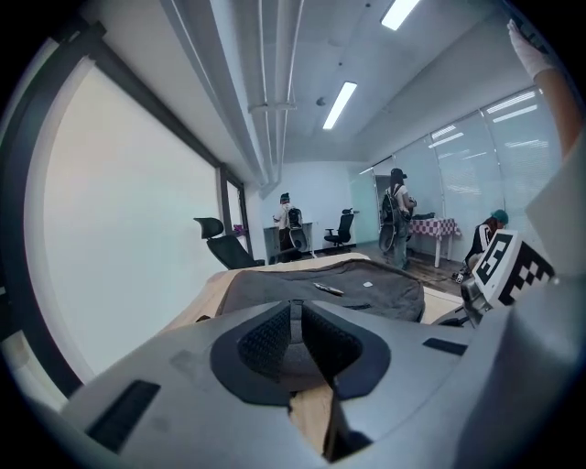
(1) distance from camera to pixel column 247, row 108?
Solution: Close to 90.2 centimeters.
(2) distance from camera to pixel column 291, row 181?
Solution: Close to 327.5 centimeters.
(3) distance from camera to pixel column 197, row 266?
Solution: Close to 88.3 centimeters.
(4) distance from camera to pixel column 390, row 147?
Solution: Close to 267.9 centimeters.
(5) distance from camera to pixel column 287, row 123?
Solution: Close to 253.6 centimeters.
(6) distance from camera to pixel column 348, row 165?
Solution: Close to 349.1 centimeters.
